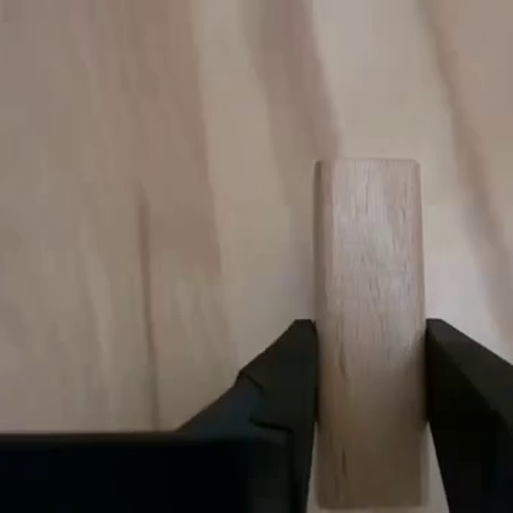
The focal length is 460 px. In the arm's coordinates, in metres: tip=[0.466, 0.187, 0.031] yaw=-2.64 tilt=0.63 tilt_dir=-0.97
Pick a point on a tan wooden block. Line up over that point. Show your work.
Tan wooden block: pixel (368, 328)
Spot straight below the gripper: (369, 337)
Offset right in the image ≈ -0.001 m
Offset up in the image ≈ 0.000 m
Image right, in the arm's axes = (cos(yaw), sin(yaw)) = (cos(-2.64), sin(-2.64)) = (-0.877, -0.481)
Image up, in the arm's axes = (-sin(yaw), cos(yaw)) = (0.481, -0.877)
Move = offset right × image right + offset up × image up = -0.001 × (-0.877, -0.481) + 0.000 × (0.481, -0.877) = (0.001, 0.000) m
New position = tip + move = (0.466, 0.187) + (0.001, 0.000) = (0.467, 0.187) m
Distance to move = √(0.001² + 0.000²) = 0.001 m
Lined up to begin with (within 0.02 m)? 0.001 < 0.02, so yes
